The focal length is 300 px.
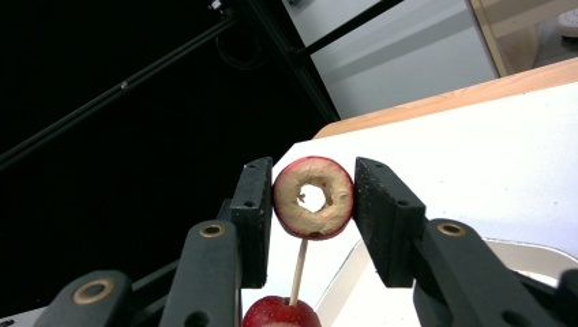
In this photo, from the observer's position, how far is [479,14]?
1.19 metres

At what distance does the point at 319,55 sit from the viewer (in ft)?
5.57

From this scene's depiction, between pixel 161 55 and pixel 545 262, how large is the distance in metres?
1.20

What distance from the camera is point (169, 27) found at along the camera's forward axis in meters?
1.11

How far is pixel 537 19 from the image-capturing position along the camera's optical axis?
1123mm

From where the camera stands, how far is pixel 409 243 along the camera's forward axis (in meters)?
0.07

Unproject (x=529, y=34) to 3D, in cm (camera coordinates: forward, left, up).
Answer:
(150.0, -122.9, 65.6)

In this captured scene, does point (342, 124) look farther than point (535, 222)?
Yes

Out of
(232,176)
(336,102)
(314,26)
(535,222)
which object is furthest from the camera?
(336,102)

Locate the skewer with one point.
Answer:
[297, 269]

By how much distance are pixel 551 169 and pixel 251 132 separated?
114.9cm

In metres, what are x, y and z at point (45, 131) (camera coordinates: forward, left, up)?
(0.886, 0.732, 0.096)

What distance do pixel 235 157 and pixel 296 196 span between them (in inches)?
46.92

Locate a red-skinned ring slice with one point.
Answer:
[314, 198]

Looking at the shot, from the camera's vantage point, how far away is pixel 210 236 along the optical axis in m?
0.07

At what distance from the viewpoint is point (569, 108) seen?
25.8 cm

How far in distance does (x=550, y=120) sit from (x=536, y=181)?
0.263 feet

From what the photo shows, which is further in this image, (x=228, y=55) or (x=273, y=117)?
(x=273, y=117)

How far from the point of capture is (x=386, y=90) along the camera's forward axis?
1.59 metres
